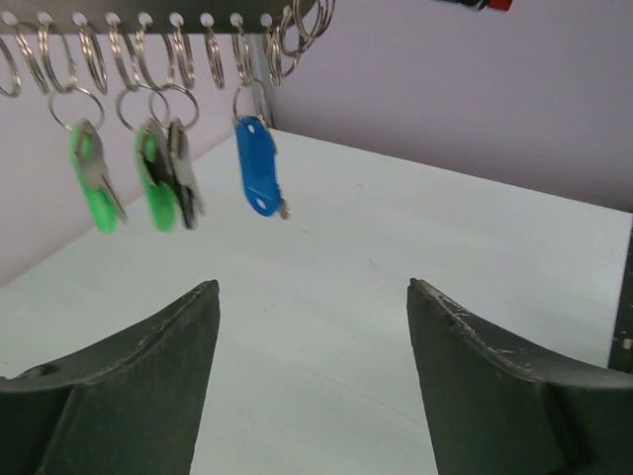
Nearer to camera: the point at [61, 218], or the point at [560, 253]? Answer: The point at [560, 253].
Which object lies further away from the lens, the point at [421, 416] or the point at [325, 313]? Answer: The point at [325, 313].
Can you tell how far the point at [612, 261] is from the camera? Report lengths in metres. Answer: Roughly 0.528 metres.
Please tell me the depth of the point at [600, 88] as seen from the camera. Report lengths in metres. Answer: Roughly 0.576 metres.
i need the depth for the point at [580, 112]
Report lengths in metres. Answer: Roughly 0.607 metres.
